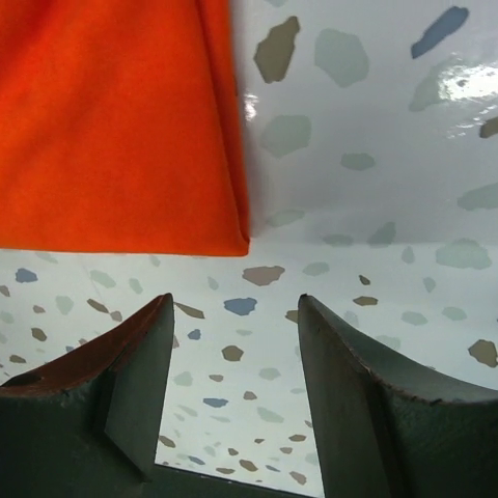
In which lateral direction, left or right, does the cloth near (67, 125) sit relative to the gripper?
Left
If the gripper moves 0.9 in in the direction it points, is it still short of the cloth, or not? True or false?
True
